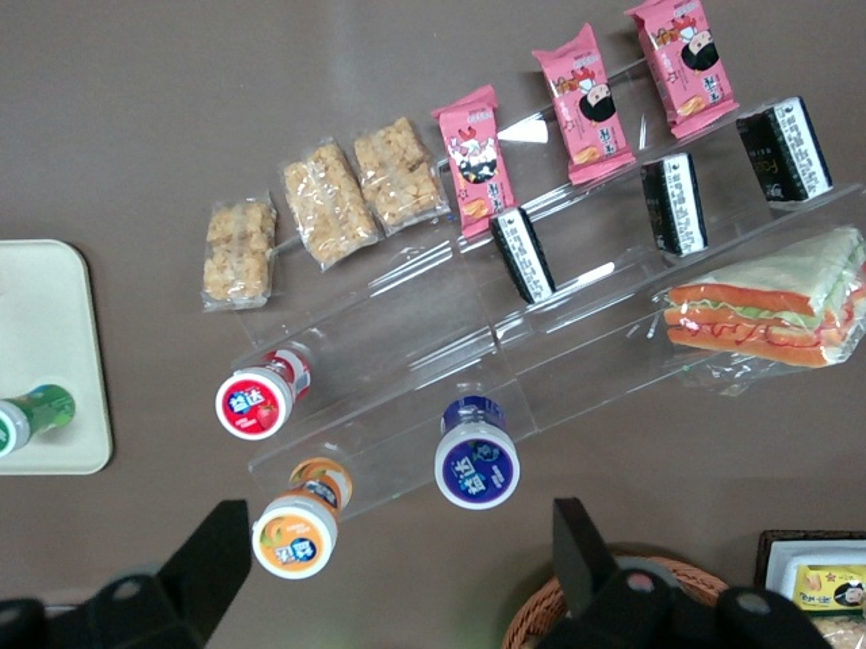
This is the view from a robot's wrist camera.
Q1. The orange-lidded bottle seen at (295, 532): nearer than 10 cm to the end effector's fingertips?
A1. no

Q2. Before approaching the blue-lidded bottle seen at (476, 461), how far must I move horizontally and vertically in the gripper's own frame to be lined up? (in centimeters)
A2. Aligning the claw with the blue-lidded bottle seen at (476, 461) in the end effector's frame takes 3 cm to the right and 6 cm down.

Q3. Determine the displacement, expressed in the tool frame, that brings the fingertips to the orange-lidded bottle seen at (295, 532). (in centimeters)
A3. Go 9 cm to the left, 11 cm down and 18 cm forward.

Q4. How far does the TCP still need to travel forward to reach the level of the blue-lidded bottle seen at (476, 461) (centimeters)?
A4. About 17 cm along the axis.

